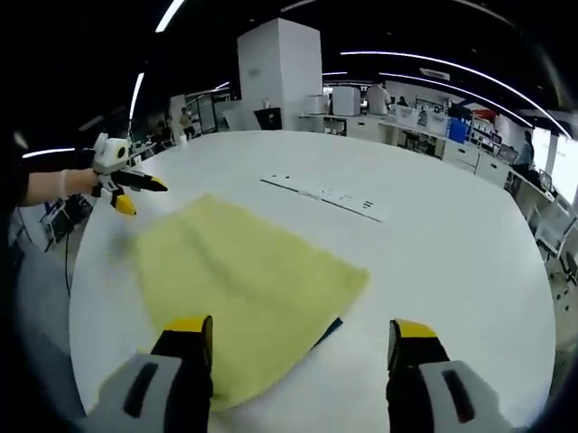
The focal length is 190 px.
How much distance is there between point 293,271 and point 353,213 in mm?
156

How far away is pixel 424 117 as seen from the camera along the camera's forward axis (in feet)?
4.828

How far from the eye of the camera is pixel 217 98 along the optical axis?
444.9 cm

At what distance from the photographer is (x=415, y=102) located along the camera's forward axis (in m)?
4.193

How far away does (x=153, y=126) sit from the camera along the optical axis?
147.94 inches

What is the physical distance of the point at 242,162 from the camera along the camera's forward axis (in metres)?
0.576

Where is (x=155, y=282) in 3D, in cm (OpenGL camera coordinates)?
(-19.7, -7.2, -20.4)

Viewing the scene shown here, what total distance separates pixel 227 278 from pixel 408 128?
2.159 m

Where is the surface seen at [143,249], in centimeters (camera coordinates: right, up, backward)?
(-27.8, -3.3, -25.9)

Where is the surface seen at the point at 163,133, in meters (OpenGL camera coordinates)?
(-4.037, 2.962, -4.130)

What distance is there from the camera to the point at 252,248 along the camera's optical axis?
0.244m

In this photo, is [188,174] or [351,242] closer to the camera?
[351,242]

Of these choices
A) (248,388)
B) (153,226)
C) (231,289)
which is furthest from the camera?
(153,226)

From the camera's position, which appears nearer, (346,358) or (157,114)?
(346,358)

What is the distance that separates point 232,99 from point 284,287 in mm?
3844

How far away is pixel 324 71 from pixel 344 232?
6706 mm

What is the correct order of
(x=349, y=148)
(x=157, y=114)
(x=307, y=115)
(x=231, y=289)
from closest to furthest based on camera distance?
(x=231, y=289) < (x=349, y=148) < (x=307, y=115) < (x=157, y=114)

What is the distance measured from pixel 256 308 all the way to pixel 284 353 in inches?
2.14

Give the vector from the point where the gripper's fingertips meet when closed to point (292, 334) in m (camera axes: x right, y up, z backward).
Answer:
(-0.016, -0.035, -0.022)

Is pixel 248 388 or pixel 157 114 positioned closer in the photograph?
pixel 248 388

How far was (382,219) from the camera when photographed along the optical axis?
29.1cm

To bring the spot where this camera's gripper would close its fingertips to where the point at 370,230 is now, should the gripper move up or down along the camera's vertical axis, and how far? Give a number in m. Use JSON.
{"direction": "up", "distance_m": 0.056}

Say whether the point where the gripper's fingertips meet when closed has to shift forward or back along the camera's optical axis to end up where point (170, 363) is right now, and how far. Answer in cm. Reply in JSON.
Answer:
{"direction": "back", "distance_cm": 7.7}

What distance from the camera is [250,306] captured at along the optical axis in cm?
17.5

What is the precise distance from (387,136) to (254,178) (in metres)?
2.383

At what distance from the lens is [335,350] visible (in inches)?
5.64

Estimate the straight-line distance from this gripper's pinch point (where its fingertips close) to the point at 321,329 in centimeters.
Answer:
4.2
